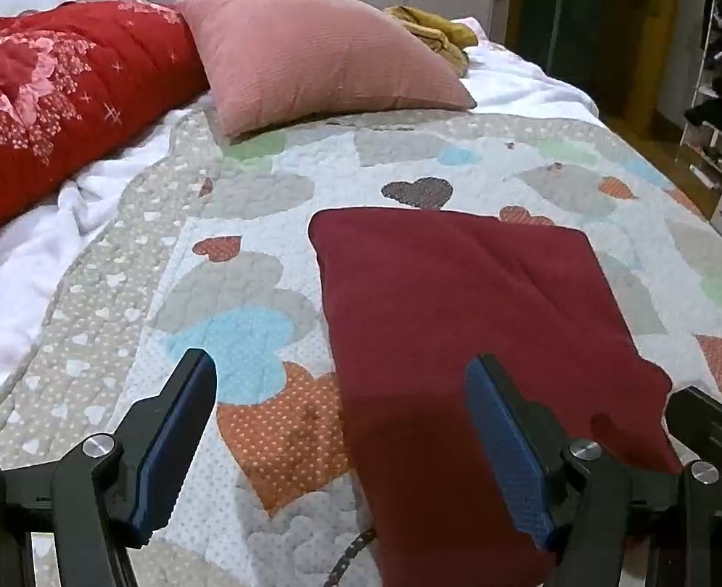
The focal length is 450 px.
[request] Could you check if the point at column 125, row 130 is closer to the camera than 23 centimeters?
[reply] no
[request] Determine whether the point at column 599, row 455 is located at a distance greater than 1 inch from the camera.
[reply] yes
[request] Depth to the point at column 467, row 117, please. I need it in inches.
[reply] approx. 25.5 inches
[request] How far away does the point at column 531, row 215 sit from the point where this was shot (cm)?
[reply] approx. 44.1 centimeters
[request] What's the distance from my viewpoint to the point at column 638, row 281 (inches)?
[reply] approx. 14.5 inches
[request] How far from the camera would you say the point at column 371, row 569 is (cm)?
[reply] approx. 19.2 centimeters
